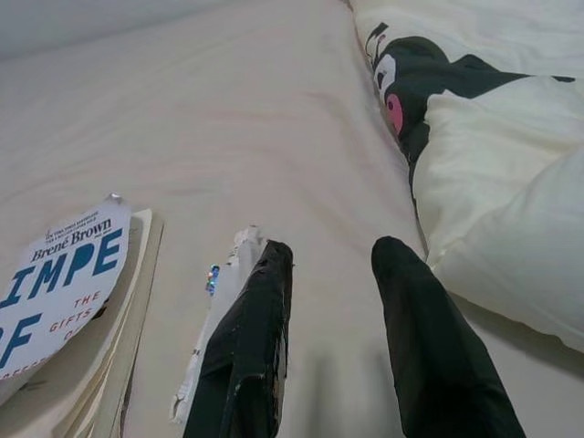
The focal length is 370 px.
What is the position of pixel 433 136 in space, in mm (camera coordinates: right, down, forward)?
(104, -64, 282)

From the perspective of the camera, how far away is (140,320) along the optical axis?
27.8cm

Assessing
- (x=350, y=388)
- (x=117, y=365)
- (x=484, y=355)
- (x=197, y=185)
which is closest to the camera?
(x=484, y=355)

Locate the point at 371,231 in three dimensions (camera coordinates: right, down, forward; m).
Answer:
(0.058, 0.009, 0.287)

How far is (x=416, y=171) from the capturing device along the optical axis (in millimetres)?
287

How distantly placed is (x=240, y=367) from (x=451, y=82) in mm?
320

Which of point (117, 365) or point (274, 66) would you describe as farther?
point (274, 66)

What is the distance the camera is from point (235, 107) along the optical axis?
478 millimetres

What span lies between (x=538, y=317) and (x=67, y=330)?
295 mm

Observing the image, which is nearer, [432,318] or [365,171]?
[432,318]

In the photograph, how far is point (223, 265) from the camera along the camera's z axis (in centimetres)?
29.0

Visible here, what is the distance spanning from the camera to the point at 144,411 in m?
0.235

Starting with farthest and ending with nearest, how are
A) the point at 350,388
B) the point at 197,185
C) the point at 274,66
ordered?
the point at 274,66 → the point at 197,185 → the point at 350,388

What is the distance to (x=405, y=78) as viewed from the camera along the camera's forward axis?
13.39 inches

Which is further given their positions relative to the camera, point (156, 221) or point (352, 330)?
point (156, 221)

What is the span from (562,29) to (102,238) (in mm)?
458

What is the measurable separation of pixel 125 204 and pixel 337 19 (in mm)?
466

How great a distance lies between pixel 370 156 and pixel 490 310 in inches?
7.25

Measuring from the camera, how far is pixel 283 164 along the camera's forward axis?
372 mm

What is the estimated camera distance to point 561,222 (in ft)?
0.559

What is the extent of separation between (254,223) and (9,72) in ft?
2.911

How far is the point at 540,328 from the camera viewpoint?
0.593 feet

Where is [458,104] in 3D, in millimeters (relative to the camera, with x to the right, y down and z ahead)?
(126, -90, 288)
